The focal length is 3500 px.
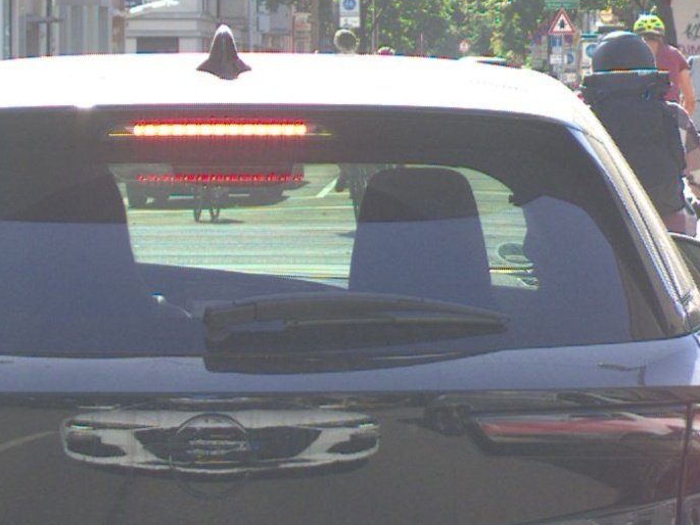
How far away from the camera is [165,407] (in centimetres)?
464

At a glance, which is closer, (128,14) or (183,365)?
(183,365)

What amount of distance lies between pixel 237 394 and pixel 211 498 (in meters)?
0.14

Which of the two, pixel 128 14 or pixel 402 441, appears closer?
pixel 402 441

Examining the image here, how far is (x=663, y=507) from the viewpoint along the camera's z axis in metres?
4.63

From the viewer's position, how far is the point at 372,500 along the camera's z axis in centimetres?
461

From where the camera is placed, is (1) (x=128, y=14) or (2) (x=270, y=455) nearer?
(2) (x=270, y=455)

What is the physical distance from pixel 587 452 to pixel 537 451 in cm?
8

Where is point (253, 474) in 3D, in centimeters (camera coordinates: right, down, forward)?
(-13, 28, 472)

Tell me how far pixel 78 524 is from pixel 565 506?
65 centimetres

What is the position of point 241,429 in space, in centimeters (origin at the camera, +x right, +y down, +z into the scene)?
(-14, 21, 456)

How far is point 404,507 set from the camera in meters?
4.53

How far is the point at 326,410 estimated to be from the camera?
467 centimetres

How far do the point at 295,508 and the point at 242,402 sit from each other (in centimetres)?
15

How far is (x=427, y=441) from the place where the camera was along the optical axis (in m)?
4.56

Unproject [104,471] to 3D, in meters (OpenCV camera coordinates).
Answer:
(-0.32, 0.27, 4.59)

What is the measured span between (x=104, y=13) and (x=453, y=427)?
239 feet

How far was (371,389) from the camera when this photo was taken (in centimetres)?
466

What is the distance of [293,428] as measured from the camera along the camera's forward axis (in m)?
4.57

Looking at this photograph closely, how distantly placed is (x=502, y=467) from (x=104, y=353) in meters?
0.57

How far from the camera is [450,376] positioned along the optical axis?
4.67 meters
